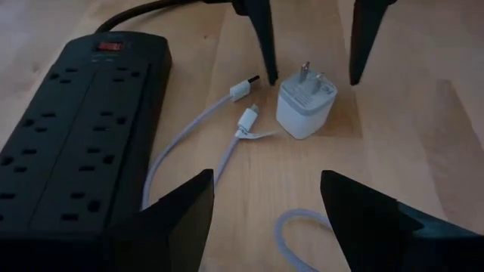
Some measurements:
- After rotating the image a quarter turn to the left, would the black power strip at (68, 129) sit above or below the white cube adapter at (304, 109)?
- below
- If the white cube adapter at (304, 109) and the black power strip at (68, 129) exchange spots in this image, where does the white cube adapter at (304, 109) sit relative to the black power strip at (68, 129), right or left?
- left
